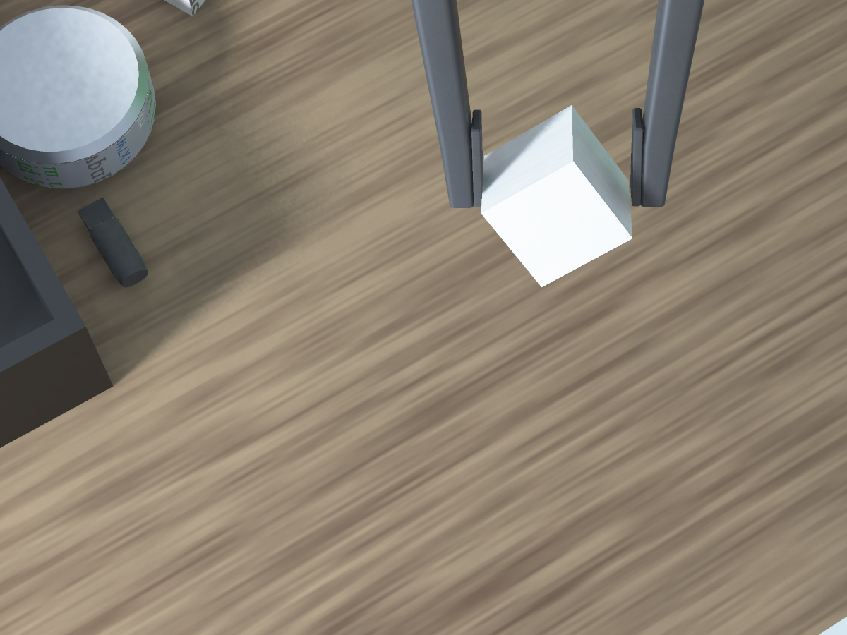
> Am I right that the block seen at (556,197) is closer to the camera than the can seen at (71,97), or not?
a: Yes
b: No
a
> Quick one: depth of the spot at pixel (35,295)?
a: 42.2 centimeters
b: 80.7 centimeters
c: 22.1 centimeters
b
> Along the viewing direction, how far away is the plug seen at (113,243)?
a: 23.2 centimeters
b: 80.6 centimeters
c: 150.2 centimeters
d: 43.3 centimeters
b
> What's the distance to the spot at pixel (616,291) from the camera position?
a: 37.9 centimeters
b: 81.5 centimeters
b
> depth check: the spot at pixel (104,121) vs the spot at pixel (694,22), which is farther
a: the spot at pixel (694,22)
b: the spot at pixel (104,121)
b
